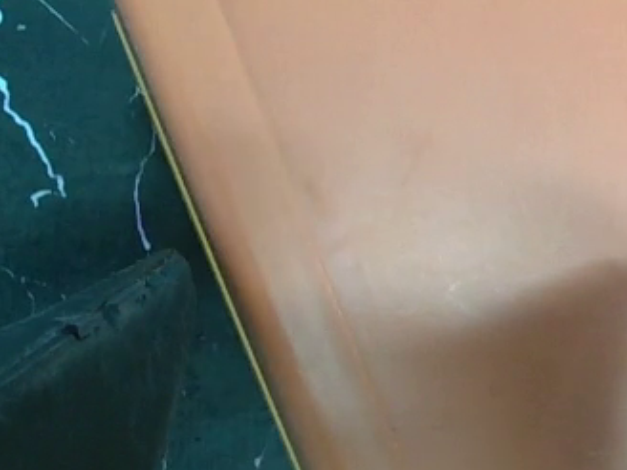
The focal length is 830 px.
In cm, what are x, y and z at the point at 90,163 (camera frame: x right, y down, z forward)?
(-7.1, -2.4, 28.6)

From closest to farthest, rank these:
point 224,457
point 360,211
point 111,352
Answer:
1. point 111,352
2. point 360,211
3. point 224,457

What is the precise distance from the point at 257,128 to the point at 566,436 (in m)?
0.079

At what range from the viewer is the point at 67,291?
0.926 ft

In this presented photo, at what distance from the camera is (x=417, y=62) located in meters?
0.150

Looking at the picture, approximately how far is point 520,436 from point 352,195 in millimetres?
53

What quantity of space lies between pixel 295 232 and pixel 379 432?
37 mm

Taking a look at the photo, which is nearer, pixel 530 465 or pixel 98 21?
pixel 530 465

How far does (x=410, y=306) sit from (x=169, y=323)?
1.60 inches

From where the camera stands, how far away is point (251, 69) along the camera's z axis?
146 millimetres

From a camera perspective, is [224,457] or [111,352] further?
[224,457]

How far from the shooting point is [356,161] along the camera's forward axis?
0.147 metres

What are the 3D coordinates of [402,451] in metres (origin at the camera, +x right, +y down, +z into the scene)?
(0.016, 0.037, 0.145)

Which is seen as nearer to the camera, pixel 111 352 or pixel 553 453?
pixel 111 352

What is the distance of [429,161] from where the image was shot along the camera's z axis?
0.149 metres

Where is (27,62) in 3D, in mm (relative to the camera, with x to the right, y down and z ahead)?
(-92, -57, 285)

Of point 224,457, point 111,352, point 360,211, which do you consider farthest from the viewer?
point 224,457

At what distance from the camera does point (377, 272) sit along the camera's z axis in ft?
0.481

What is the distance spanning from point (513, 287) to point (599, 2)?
0.196 feet

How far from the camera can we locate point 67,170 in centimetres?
28.4

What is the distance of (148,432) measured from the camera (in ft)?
0.443

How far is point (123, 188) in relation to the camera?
0.286 metres
